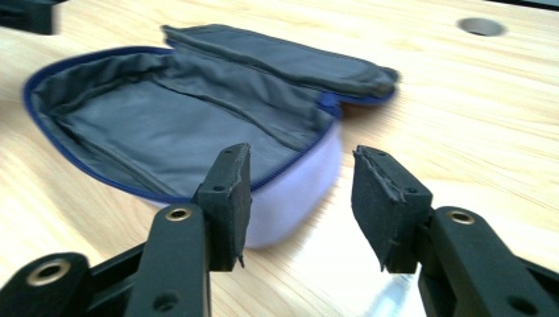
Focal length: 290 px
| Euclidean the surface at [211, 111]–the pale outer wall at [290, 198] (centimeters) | 12.2 |
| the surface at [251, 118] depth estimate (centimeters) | 22.0 |
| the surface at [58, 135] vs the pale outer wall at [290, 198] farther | surface at [58, 135] |
